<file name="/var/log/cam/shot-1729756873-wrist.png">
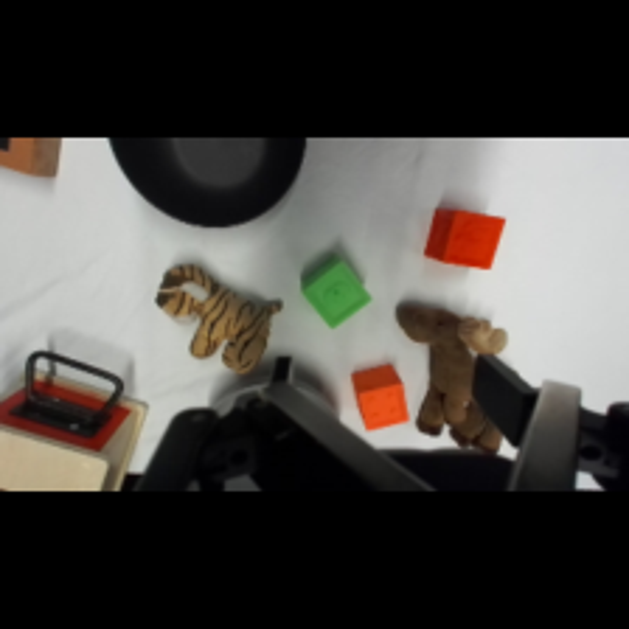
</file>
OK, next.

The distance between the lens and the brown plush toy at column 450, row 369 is 0.41 meters.
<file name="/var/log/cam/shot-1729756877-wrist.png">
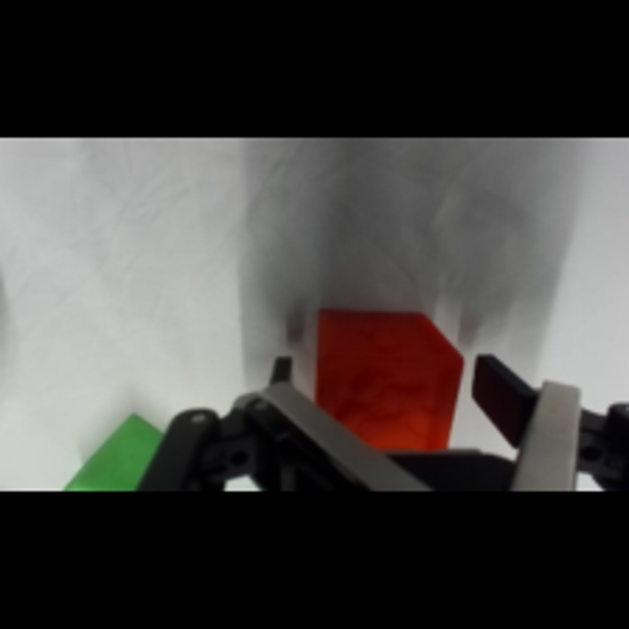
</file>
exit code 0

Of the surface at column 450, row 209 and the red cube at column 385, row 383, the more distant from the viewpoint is the surface at column 450, row 209.
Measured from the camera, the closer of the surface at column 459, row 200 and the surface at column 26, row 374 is the surface at column 459, row 200.
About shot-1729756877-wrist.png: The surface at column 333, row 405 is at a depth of 0.13 meters.
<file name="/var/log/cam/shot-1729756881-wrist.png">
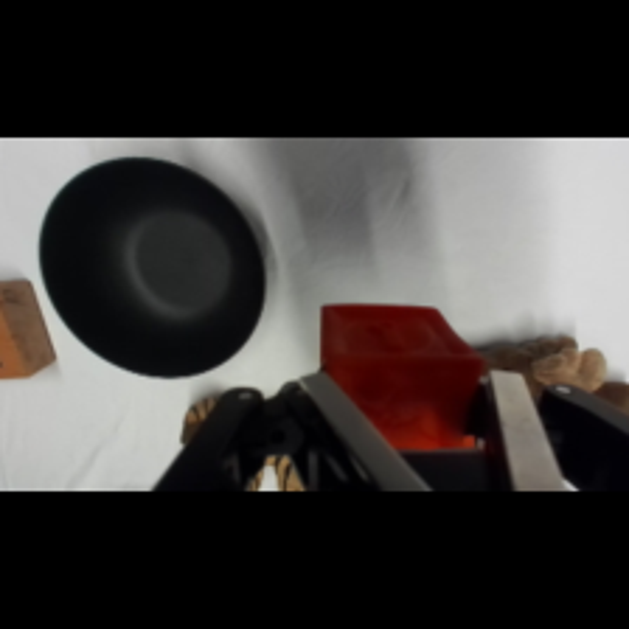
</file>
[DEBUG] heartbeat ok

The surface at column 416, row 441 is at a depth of 0.12 meters.
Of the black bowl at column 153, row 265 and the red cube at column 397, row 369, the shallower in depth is the red cube.
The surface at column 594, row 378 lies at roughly 0.29 meters from the camera.
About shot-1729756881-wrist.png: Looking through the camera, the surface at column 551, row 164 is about 0.29 meters away.
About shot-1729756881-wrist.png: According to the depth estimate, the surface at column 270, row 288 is 0.33 meters from the camera.
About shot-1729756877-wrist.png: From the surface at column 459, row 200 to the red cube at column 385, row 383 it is 0.09 meters.
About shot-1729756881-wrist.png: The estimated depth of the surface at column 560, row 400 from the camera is 0.11 meters.
